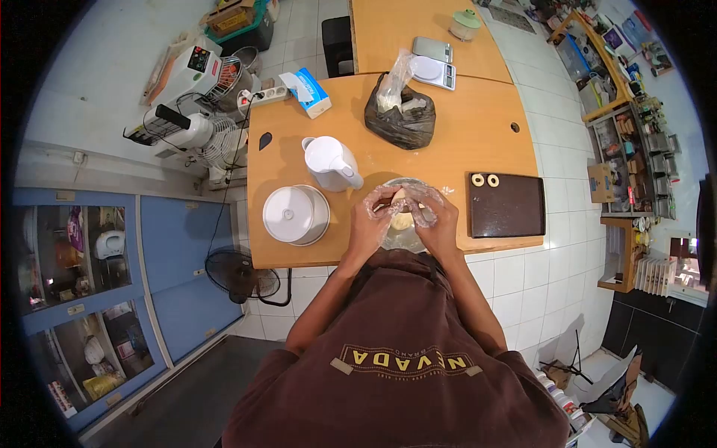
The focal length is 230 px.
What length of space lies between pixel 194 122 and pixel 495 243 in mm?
1437

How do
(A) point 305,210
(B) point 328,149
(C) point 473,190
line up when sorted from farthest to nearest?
(C) point 473,190, (A) point 305,210, (B) point 328,149

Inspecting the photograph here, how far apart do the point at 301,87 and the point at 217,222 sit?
862 mm

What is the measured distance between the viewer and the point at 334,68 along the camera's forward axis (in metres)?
1.16

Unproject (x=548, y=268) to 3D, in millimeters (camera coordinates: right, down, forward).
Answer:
(1520, 295, 1409)

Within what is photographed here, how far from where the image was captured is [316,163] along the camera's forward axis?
0.58m

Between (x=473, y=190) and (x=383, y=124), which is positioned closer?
(x=383, y=124)

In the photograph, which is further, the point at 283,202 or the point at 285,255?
the point at 285,255

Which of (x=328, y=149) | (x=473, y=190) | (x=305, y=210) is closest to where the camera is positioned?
(x=328, y=149)

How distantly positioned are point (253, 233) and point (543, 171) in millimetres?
2019

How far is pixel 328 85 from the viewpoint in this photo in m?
0.79

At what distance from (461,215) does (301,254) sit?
23.32 inches

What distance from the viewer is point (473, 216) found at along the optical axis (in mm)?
759

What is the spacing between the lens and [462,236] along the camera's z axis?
2.528ft

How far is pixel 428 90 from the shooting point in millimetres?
723

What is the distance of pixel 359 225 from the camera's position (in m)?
0.39

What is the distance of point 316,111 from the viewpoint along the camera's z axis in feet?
2.42

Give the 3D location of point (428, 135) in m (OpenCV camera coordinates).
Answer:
(0.219, -0.327, 0.705)

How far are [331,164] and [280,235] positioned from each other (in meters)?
0.27

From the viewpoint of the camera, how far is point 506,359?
0.926ft

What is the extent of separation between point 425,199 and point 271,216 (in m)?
0.48

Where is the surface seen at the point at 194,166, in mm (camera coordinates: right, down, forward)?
(-1291, -508, 1352)

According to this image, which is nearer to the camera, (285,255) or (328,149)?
(328,149)
